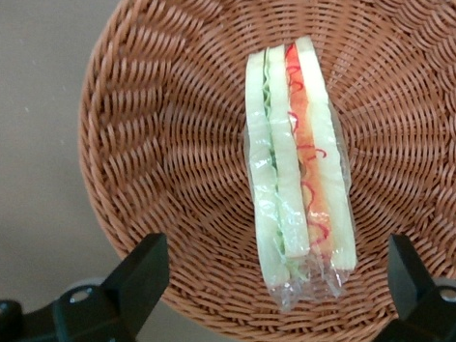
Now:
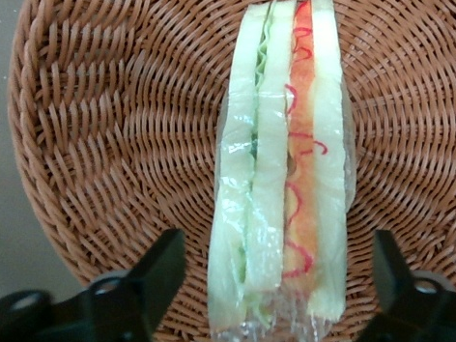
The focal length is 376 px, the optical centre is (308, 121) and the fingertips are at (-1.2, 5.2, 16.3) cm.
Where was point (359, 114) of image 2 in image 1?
[348, 122]
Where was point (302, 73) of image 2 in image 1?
[299, 101]
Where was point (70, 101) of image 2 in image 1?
[123, 152]
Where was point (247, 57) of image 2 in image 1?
[256, 96]
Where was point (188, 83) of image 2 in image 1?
[211, 121]
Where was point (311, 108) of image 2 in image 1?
[309, 126]
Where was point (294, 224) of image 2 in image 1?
[312, 208]
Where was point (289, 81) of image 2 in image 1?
[290, 109]
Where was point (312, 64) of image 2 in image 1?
[305, 93]
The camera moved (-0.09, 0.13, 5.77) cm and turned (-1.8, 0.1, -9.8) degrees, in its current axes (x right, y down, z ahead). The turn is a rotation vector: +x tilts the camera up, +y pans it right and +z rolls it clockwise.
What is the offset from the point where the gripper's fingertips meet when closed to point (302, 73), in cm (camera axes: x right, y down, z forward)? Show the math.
Match in image 1: (299, 101)
Lens distortion: small
With the camera's turn undone = (299, 101) rotated by (1.8, -0.1, 9.8) degrees = (303, 88)
Disparity in y = 88 - 73 = 15 px
Pixels from centre = 88 - 121 = -33 px
Depth = (focal length * move down - pixels from centre * move ahead) / disparity = (376 * 0.13 - (-33) * 5.77) / 15 = (48.88 - (-190.41)) / 15 = 239.29 / 15 = 16.0 cm
Right of the camera = (x - centre x) * depth / focal length = (302 - 308) * 16.0 / 376 = -0.3 cm
Down from the camera = (y - centre y) * depth / focal length = (73 - 121) * 16.0 / 376 = -2.0 cm
From the fingertips = (right, down, depth) - fingertips = (-0.3, -2.0, 16.0) - (-1.2, 5.2, 16.3) = (0.9, -7.2, -0.3) cm
Is that point where the fingertips would close? no
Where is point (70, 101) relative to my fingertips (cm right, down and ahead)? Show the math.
Match in image 1: (123, 152)
Lens distortion: small
With the camera's turn undone = (123, 152) rotated by (1.8, -0.1, 9.8) degrees = (121, 108)
Disparity in x = 121 - 70 = 51 px
Pixels from centre = 121 - 308 = -187 px
Depth = (focal length * move right - pixels from centre * move ahead) / disparity = (376 * (-0.09) - (-187) * 5.77) / 51 = (-33.84 - (-1078.99)) / 51 = 1045.15 / 51 = 20.5 cm
Right of the camera ~ -13.1 cm
Down from the camera ~ -1.1 cm
From the fingertips = (right, down, depth) - fingertips = (-13.1, -1.1, 20.5) - (-1.2, 5.2, 16.3) = (-11.9, -6.3, 4.2) cm
Is that point where the fingertips would close? no
